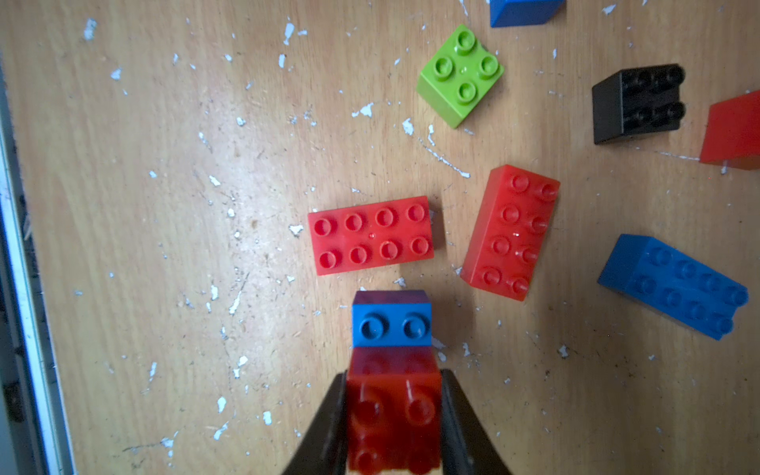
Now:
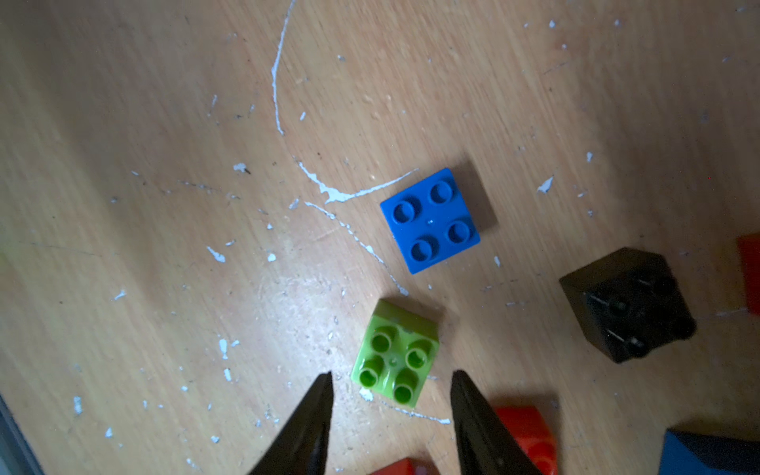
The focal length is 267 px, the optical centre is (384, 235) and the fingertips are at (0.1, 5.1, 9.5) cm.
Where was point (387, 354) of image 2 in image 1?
[462, 60]
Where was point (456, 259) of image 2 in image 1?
[525, 38]
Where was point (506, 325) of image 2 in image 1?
[542, 109]
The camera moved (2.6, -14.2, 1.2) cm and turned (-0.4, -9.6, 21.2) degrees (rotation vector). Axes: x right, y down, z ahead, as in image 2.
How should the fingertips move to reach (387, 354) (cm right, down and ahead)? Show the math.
Same point in image 1: (462, 60)
Lens distortion: small
Without the rotation = (462, 60) rotated by (0.4, 9.6, -21.2) degrees = (438, 24)
Parallax in y = 24 − 354 = -330 px
Pixels from centre = 24 − 235 = -211 px
Depth = (focal length × move down − pixels from centre × move ahead) / parallax = (267 × (-14.2) − (-211) × 1.2) / (-330) = (-3791.4 − (-253.2)) / (-330) = -3538.2 / (-330) = 10.7 cm
Right of the camera ≈ 0.1 cm
Down from the camera ≈ 4.5 cm
From the fingertips = (right, down, depth) − fingertips = (0.1, 4.5, 10.7) − (0.1, 5.1, 9.5) = (0.0, -0.6, 1.2) cm
Between the fingers? maybe
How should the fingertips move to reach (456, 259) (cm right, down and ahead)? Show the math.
Same point in image 1: (525, 38)
Lens distortion: small
Without the rotation = (525, 38) rotated by (0.4, 9.6, -21.2) degrees = (495, -31)
Parallax in y = -31 − 259 = -290 px
Pixels from centre = -31 − 235 = -266 px
Depth = (focal length × move down − pixels from centre × move ahead) / parallax = (267 × (-14.2) − (-266) × 1.2) / (-290) = (-3791.4 − (-319.2)) / (-290) = -3472.2 / (-290) = 12.0 cm
Right of the camera = (x − centre x) × depth / focal length = (456 − 384) × 12.0 / 267 = 3.2 cm
Down from the camera = (y − centre y) × depth / focal length = (259 − 235) × 12.0 / 267 = 1.1 cm
From the fingertips = (right, down, depth) − fingertips = (3.2, 1.1, 12.0) − (0.1, 5.1, 9.5) = (3.1, -4.0, 2.5) cm
Between the fingers? no
